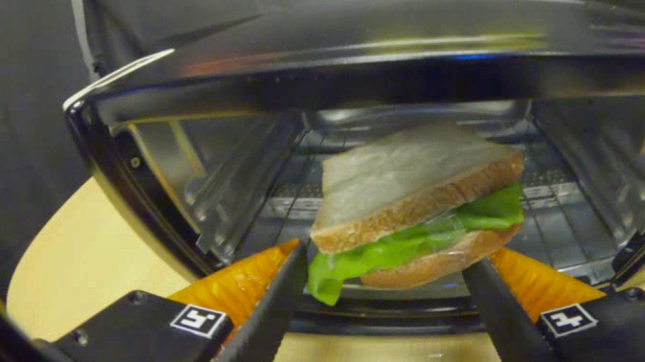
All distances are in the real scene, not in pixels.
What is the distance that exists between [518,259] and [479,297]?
0.98 inches

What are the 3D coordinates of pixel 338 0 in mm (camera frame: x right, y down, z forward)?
(14, -316, 405)

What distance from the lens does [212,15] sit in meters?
0.46

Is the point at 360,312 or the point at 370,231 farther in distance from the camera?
the point at 360,312

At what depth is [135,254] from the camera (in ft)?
0.90

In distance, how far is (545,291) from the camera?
8.3cm

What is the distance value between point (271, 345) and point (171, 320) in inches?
1.43

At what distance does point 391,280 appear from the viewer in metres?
0.11

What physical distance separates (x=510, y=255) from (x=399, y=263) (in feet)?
0.17

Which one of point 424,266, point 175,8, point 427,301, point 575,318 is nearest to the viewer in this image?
point 575,318

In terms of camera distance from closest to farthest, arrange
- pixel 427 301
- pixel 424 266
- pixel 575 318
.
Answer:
pixel 575 318 < pixel 424 266 < pixel 427 301

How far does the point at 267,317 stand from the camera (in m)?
0.10

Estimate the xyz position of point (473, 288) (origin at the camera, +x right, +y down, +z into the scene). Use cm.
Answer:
(6.2, 5.7, 11.7)

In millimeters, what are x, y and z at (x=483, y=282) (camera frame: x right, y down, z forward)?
(62, 51, 108)

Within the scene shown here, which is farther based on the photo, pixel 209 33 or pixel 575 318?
pixel 209 33

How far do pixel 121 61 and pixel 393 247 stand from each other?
2.416ft

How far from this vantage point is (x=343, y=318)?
19.8cm

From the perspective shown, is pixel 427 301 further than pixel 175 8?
No

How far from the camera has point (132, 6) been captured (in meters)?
0.46

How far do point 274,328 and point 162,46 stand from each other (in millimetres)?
623

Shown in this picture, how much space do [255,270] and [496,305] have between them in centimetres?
9.6

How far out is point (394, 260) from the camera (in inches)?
4.29

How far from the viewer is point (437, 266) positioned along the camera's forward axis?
0.347 ft
